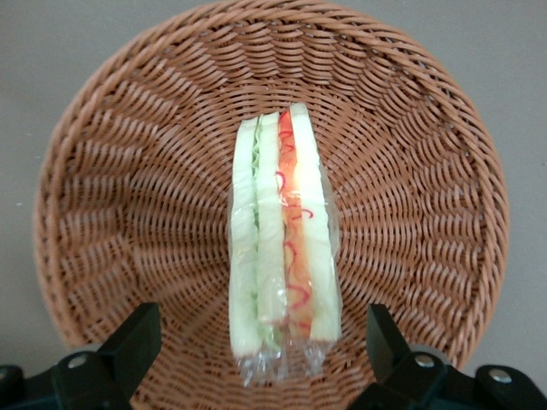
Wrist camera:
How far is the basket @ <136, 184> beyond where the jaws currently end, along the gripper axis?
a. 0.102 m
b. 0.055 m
a. 0.102 m
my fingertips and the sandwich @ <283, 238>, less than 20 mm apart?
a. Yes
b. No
b. No
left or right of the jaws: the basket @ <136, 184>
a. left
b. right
a. left
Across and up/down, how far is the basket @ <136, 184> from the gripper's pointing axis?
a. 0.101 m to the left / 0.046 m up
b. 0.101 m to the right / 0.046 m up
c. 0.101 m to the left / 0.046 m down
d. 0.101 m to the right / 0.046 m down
a. 0.101 m to the left / 0.046 m up
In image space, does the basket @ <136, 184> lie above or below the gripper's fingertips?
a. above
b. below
a. above
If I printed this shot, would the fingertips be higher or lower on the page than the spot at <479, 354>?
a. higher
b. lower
a. higher
